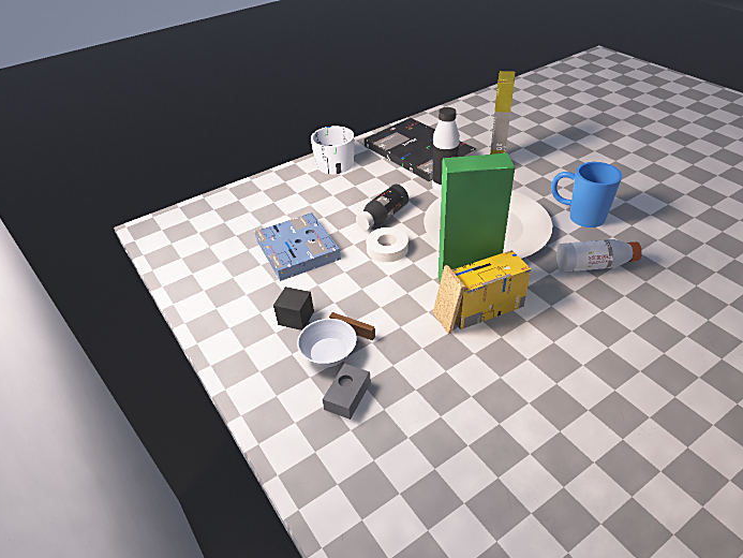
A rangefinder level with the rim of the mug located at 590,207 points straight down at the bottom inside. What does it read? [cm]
8.2
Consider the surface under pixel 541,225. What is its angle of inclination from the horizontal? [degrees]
9
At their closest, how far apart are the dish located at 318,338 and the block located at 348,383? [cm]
0.6
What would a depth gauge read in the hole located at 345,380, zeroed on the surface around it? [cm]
0.7
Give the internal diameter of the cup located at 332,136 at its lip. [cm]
7.7
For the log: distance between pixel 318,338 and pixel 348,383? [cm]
10.0
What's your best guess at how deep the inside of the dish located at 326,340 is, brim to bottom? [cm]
2.4
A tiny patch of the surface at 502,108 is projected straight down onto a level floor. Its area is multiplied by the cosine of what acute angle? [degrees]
90
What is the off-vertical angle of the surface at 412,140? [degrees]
90
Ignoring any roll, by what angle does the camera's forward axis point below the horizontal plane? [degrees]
42
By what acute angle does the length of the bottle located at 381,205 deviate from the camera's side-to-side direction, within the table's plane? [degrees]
50
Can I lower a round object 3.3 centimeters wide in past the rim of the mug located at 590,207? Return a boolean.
True
